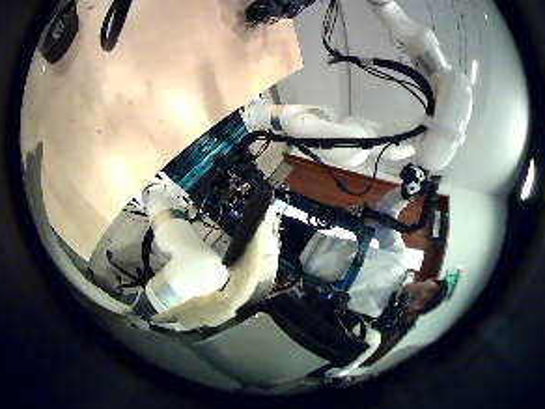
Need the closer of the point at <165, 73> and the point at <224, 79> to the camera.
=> point at <165, 73>
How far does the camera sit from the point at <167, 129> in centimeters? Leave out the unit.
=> 25.9
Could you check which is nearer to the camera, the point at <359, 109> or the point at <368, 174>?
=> point at <359, 109>
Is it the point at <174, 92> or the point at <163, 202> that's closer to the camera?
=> point at <174, 92>
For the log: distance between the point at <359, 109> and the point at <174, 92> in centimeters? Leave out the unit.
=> 126.2
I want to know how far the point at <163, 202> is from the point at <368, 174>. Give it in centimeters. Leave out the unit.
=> 162.1
